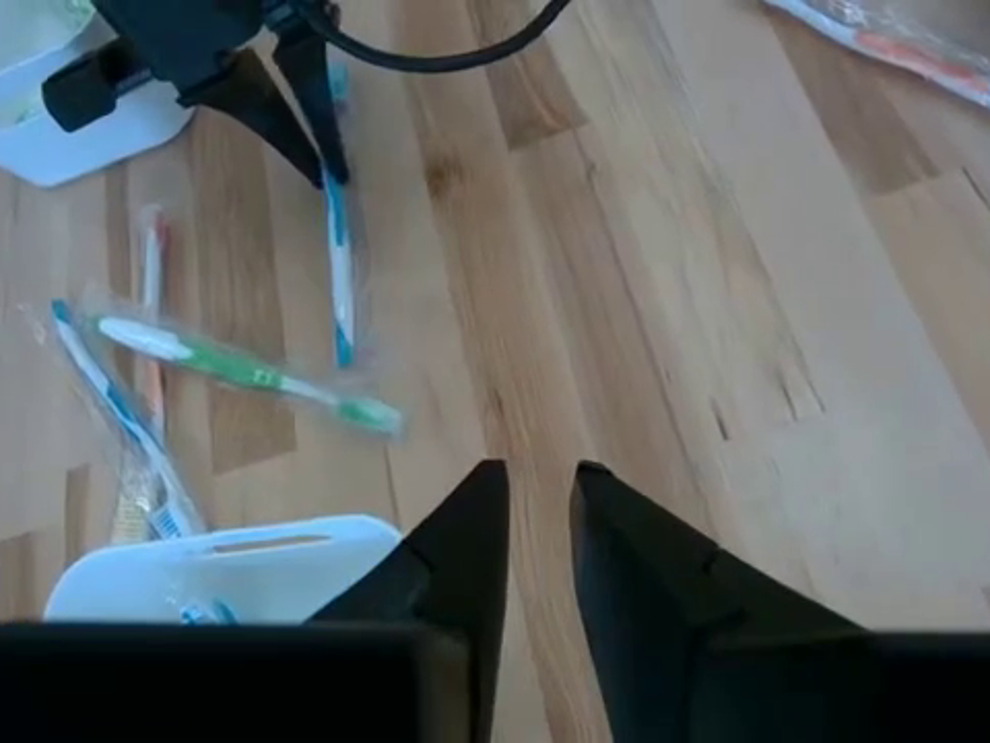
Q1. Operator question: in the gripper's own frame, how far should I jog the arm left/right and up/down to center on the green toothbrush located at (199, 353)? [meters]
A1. It's 0.152 m to the left and 0.053 m down in the gripper's frame.

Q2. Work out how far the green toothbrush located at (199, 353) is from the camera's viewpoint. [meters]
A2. About 0.338 m.

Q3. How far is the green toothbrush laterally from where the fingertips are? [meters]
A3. 0.152 m to the left, more or less.

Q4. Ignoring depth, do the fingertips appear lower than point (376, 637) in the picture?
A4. No.

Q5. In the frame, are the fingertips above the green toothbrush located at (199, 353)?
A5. No.

